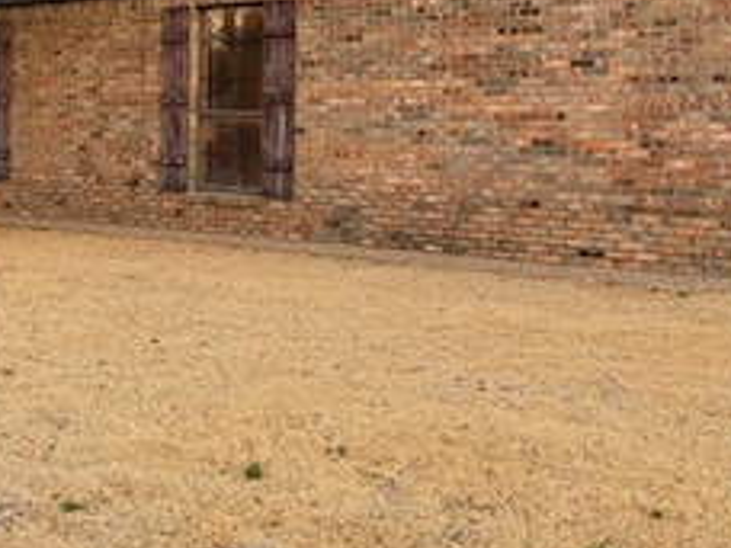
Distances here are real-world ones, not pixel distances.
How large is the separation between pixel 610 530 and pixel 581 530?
0.08 metres

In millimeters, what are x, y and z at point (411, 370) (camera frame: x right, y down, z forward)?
(191, 408, 4728)

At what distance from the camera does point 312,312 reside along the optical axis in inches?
236

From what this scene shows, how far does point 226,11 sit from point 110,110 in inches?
66.5

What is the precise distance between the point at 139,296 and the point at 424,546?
152 inches

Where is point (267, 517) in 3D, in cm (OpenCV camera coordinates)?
(-29, 69, 306)

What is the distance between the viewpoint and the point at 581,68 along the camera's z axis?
786 centimetres

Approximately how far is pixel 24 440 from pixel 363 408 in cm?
129

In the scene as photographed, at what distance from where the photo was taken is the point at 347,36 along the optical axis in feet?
29.0

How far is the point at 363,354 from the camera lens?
501 cm

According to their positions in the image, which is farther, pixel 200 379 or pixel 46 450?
pixel 200 379

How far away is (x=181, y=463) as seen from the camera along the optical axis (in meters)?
3.49

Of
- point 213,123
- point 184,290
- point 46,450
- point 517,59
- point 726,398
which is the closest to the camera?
point 46,450

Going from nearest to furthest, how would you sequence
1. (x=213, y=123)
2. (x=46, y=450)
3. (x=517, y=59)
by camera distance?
(x=46, y=450)
(x=517, y=59)
(x=213, y=123)

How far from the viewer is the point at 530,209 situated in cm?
819

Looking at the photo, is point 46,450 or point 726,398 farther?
point 726,398

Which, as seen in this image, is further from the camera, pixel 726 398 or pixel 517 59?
pixel 517 59

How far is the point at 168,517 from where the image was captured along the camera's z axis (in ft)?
9.99

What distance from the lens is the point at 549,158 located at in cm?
808

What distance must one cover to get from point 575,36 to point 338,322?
136 inches

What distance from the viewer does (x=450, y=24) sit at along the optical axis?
834 centimetres

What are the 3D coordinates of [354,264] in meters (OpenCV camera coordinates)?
(-0.11, -0.10, 7.96)

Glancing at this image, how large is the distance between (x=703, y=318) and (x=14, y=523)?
4195mm
